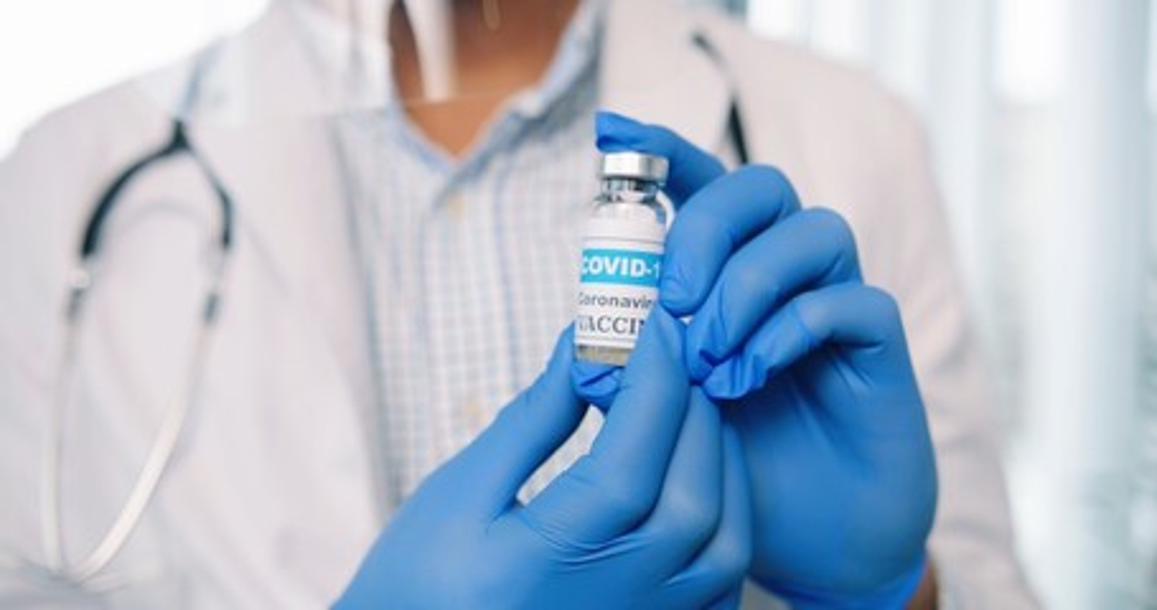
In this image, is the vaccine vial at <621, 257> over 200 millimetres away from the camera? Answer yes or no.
yes

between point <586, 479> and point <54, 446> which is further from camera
Point <54, 446> is the farther one.

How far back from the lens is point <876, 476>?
It's roughly 359 millimetres from the lens.

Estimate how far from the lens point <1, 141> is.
It's 462 millimetres away.

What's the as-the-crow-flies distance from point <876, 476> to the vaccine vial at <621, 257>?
They're about 88 millimetres apart.

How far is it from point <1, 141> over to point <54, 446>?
Close to 101 millimetres.

